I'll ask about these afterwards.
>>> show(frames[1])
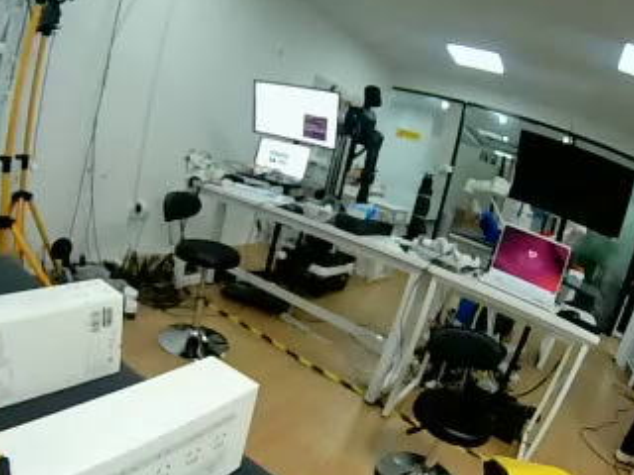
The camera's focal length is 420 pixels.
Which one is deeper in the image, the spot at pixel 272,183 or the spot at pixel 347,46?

the spot at pixel 347,46

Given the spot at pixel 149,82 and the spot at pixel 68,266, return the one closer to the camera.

the spot at pixel 68,266

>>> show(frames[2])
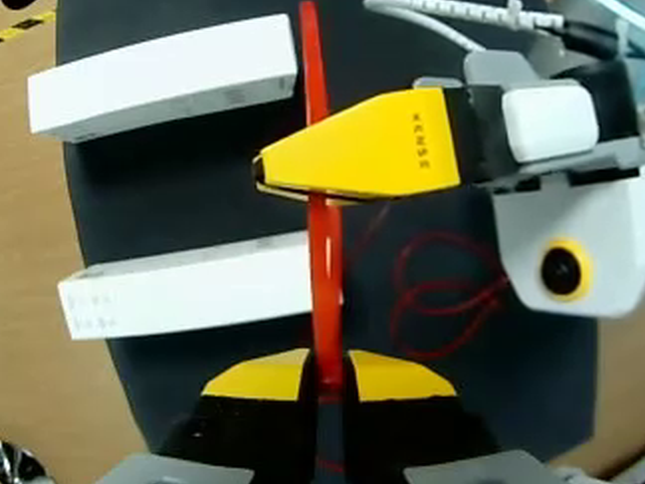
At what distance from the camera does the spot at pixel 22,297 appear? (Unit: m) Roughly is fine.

about 1.2 m

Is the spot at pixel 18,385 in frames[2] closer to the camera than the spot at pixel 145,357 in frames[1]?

yep

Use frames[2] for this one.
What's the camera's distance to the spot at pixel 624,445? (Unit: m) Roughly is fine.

about 1.6 m

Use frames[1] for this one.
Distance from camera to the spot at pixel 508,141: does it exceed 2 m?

yep

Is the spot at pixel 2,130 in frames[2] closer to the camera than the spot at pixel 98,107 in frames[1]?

yep

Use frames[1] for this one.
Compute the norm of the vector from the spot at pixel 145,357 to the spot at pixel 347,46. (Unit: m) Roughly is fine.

about 4.4 m

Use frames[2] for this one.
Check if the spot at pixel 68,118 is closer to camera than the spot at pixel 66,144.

yep

